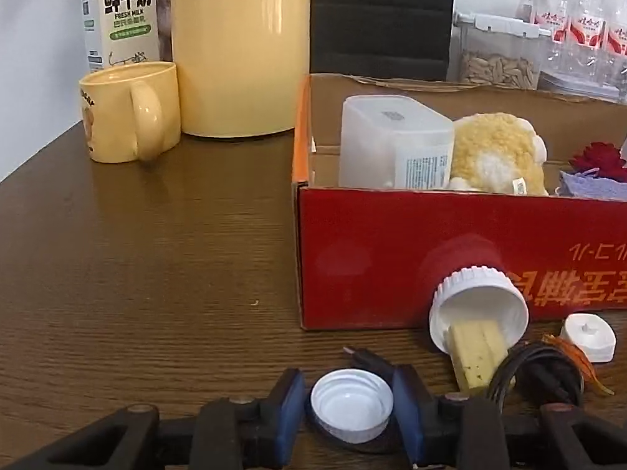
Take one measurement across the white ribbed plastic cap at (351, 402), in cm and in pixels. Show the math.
Real size ≈ 2.8 cm
Edge pixels: (351, 368), (351, 447)
Size in the image = 447 - 368 = 79 px
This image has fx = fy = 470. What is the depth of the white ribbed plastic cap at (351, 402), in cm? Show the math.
Distance from the camera = focal length · real size / size in the image = 470 · 2.8 / 79 = 16.7 cm
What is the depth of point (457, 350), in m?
0.183
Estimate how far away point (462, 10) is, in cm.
59.1
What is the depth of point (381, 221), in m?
0.176
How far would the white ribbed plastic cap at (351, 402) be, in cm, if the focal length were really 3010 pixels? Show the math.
Distance from the camera = focal length · real size / size in the image = 3010 · 2.8 / 79 = 106.7 cm
